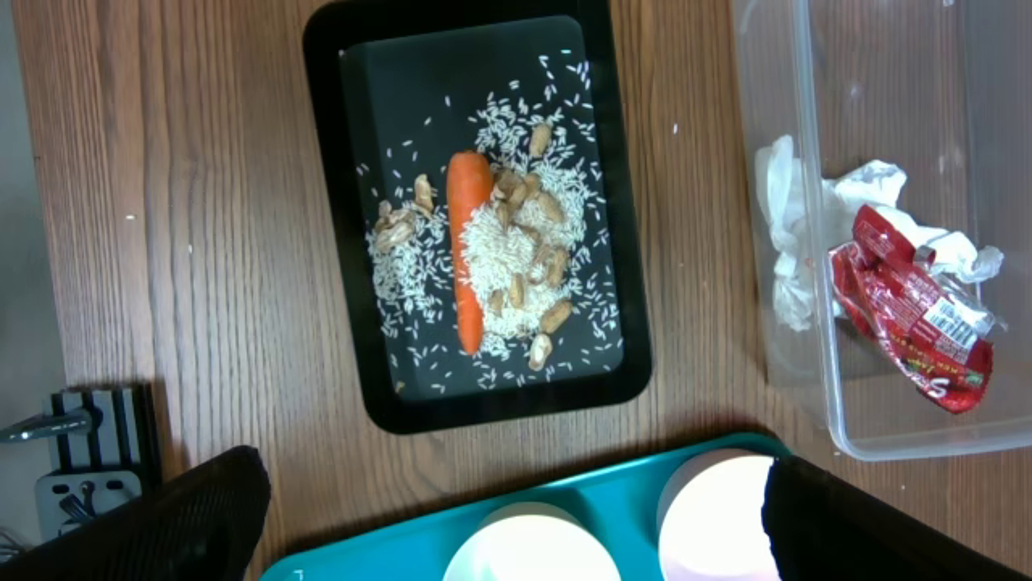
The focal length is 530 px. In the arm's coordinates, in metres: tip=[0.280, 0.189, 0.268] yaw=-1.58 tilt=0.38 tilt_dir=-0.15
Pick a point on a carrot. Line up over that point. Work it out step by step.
Carrot: pixel (468, 192)
Where the gripper would land: (494, 311)
Gap right in the image: about -0.017 m
Gap up in the image: about 0.077 m
Image right, in the arm's axes = (cos(yaw), sin(yaw)) = (cos(-1.58), sin(-1.58)) = (-0.009, -1.000)
Image up, in the arm's axes = (-sin(yaw), cos(yaw)) = (1.000, -0.009)
Move = gap right * image right + gap up * image up = -0.017 * (-0.009, -1.000) + 0.077 * (1.000, -0.009) = (0.077, 0.016) m
Target = tip + move = (0.280, 0.189) + (0.077, 0.016) = (0.357, 0.205) m
Distance to move = sqrt(0.077^2 + 0.016^2) = 0.079 m
Already lined up (within 0.02 m)? 0.079 >= 0.02, so no
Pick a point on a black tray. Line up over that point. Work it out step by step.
Black tray: pixel (349, 242)
Where the gripper would land: (494, 311)
Gap right in the image: about -0.098 m
Gap up in the image: about 0.044 m
Image right, in the arm's axes = (cos(yaw), sin(yaw)) = (cos(-1.58), sin(-1.58)) = (-0.009, -1.000)
Image up, in the arm's axes = (-sin(yaw), cos(yaw)) = (1.000, -0.009)
Move = gap right * image right + gap up * image up = -0.098 * (-0.009, -1.000) + 0.044 * (1.000, -0.009) = (0.045, 0.098) m
Target = tip + move = (0.280, 0.189) + (0.045, 0.098) = (0.325, 0.287) m
Distance to move = sqrt(0.045^2 + 0.098^2) = 0.108 m
Already lined up (within 0.02 m)? 0.108 >= 0.02, so no
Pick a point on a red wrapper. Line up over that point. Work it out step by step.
Red wrapper: pixel (911, 307)
Where the gripper would land: (494, 311)
Gap right in the image: about 0.244 m
Gap up in the image: about 0.011 m
Image right, in the arm's axes = (cos(yaw), sin(yaw)) = (cos(-1.58), sin(-1.58)) = (-0.009, -1.000)
Image up, in the arm's axes = (-sin(yaw), cos(yaw)) = (1.000, -0.009)
Move = gap right * image right + gap up * image up = 0.244 * (-0.009, -1.000) + 0.011 * (1.000, -0.009) = (0.009, -0.244) m
Target = tip + move = (0.280, 0.189) + (0.009, -0.244) = (0.289, -0.055) m
Distance to move = sqrt(0.009^2 + (-0.244)^2) = 0.244 m
Already lined up (within 0.02 m)? 0.244 >= 0.02, so no
